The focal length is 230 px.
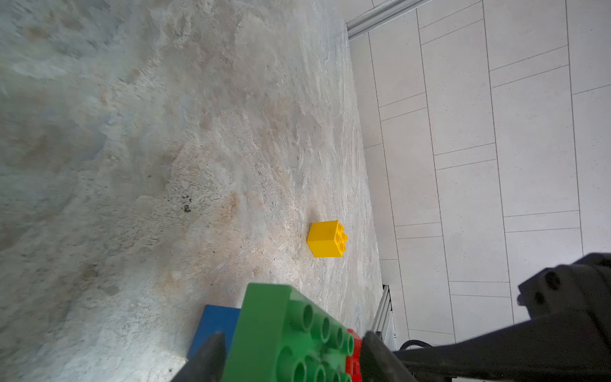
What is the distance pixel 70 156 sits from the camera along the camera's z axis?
0.316ft

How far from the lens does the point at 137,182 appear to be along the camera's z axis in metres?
0.12

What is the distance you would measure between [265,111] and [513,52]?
0.65 m

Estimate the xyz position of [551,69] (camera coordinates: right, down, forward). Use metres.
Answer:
(0.530, -0.243, 0.555)

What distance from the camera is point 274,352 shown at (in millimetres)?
67

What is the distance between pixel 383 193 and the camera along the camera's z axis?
707 millimetres

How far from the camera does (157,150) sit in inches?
5.18

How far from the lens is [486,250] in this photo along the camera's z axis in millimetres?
617

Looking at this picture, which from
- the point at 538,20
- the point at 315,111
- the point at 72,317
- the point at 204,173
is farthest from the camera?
the point at 538,20

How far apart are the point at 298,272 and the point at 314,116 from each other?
214 millimetres

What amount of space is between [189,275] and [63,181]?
0.08 meters

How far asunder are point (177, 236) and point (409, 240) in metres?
0.68

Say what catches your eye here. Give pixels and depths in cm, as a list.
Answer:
- blue brick (218, 320): 13.4 cm

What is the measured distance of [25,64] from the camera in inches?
3.51

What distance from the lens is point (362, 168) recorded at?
60.4cm

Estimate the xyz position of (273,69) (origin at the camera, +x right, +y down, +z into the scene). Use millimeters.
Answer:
(-36, -125, 266)

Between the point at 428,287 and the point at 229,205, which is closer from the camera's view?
the point at 229,205

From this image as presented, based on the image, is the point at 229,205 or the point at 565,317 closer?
the point at 565,317
